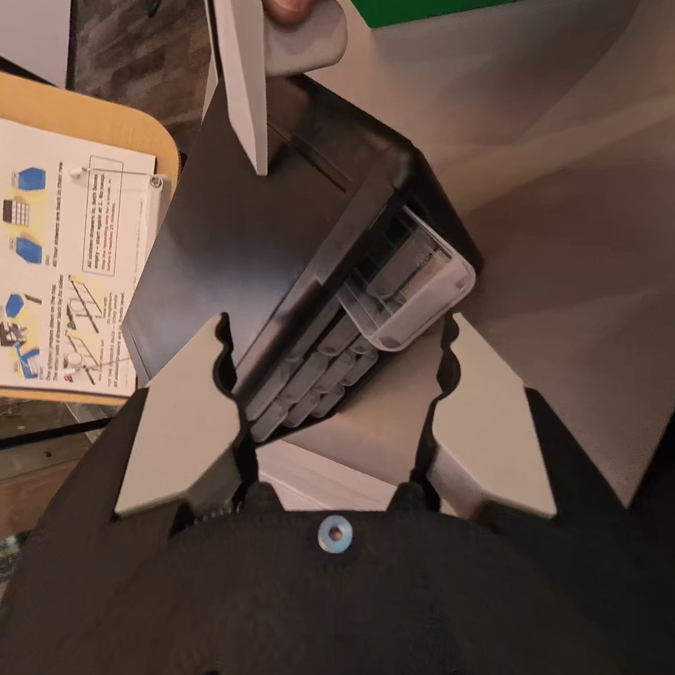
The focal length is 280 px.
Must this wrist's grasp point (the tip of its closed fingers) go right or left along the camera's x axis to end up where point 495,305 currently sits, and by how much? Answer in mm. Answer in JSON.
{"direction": "right", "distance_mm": 158}

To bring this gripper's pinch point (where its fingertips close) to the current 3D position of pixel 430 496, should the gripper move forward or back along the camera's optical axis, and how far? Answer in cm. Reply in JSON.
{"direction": "forward", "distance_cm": 16.3}

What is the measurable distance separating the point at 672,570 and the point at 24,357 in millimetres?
644

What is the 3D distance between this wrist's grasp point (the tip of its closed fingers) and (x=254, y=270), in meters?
0.054

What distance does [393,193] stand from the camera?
0.384 ft

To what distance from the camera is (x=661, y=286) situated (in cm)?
22.0

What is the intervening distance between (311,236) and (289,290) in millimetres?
29

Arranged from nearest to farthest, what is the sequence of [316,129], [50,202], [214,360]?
[214,360]
[316,129]
[50,202]

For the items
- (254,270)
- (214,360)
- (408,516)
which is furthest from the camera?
(254,270)

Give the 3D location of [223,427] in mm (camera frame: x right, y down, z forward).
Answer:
(-29, 23, 73)

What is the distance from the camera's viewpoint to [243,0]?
10.7 centimetres

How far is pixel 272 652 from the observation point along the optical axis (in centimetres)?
3.8

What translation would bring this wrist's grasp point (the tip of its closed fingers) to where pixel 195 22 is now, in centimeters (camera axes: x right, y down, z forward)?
(-89.6, -197.3, 163.7)

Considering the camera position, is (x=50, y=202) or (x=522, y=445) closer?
(x=522, y=445)

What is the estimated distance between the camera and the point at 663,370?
220 mm

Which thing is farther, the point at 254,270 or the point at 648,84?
the point at 648,84

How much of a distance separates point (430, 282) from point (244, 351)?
0.111 metres

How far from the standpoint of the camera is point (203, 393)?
0.083 meters

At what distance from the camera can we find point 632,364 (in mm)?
229

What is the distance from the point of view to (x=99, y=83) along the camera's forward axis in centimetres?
270.2

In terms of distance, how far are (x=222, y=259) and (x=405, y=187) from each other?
11.9 cm

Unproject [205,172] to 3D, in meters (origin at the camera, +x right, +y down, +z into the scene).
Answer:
(-0.088, -0.110, 0.189)

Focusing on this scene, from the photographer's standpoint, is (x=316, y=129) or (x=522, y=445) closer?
(x=522, y=445)

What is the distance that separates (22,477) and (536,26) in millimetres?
3640

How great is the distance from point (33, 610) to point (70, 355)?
0.394m

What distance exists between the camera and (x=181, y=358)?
97 mm

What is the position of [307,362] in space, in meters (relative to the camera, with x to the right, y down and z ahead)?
(-0.022, 0.019, 0.214)
